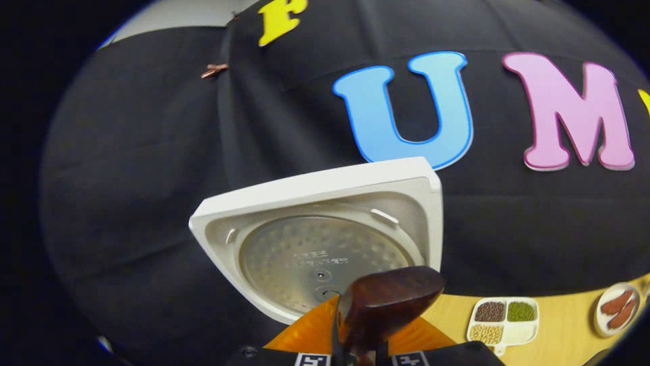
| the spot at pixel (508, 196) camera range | 329 millimeters. |
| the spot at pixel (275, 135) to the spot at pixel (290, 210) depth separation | 396 millimeters. |
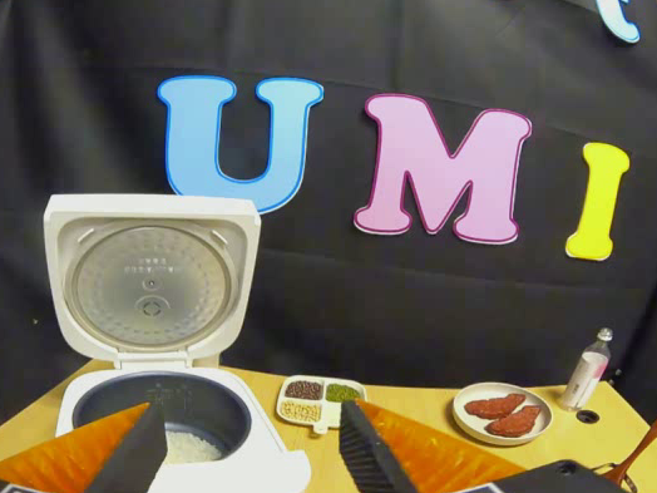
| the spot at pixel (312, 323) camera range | 801 millimeters. |
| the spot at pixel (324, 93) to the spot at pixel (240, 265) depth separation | 253 millimeters. |
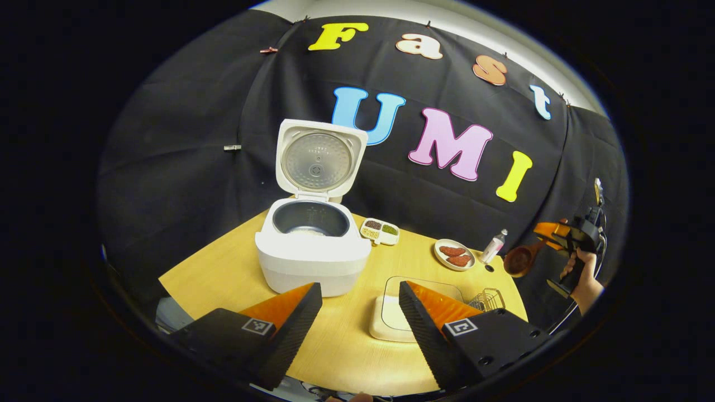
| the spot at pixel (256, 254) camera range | 457 millimeters. |
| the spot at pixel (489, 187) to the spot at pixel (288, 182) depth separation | 186 millimeters. |
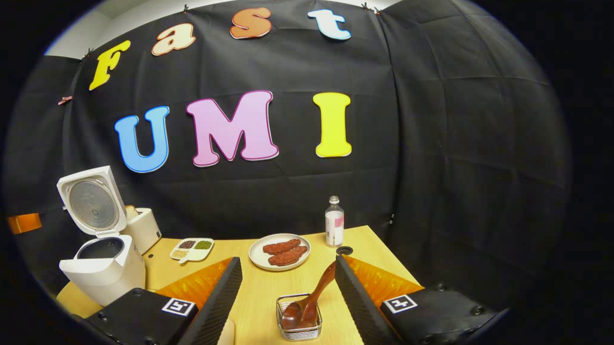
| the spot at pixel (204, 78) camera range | 620 millimeters. |
